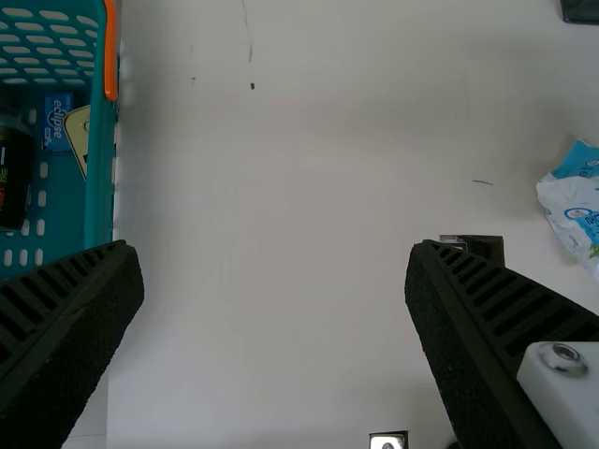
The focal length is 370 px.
How far into the scene is the point at (434, 137), counting from the camera? Answer in a sentence.
Answer:
It's about 38.1 cm away.
Estimate the distance from the camera to the point at (40, 108). Tell me briefly.
Answer:
45.8 cm.
Tell me if the point at (7, 265) is beyond 97 cm from the camera. Return a boolean.
Answer:
false
dist the point at (434, 137) to the point at (50, 21)? Answer in a sentence.
Answer:
My estimate is 40.5 cm.
From this vantage point, how far off is the point at (405, 307)? Tell me briefly.
Answer:
35.6 cm, roughly.
The point at (50, 21) — depth? Answer in a sentence.
Answer:
It's roughly 35.9 cm from the lens.
Less than 23 cm from the camera: is that where the point at (162, 71) is? Return a boolean.
Answer:
false
